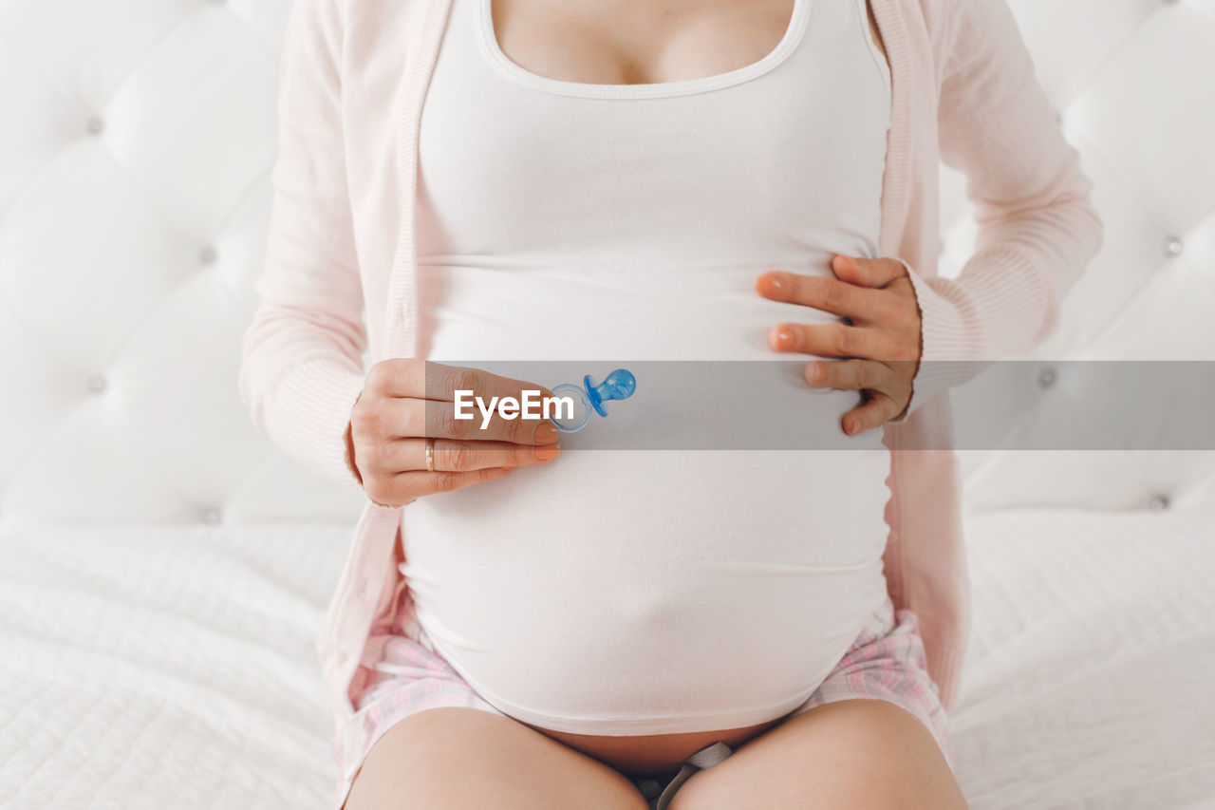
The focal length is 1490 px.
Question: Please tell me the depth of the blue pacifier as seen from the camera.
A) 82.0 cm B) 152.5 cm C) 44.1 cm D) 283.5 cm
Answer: A

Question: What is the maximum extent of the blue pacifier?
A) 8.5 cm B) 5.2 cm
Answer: B

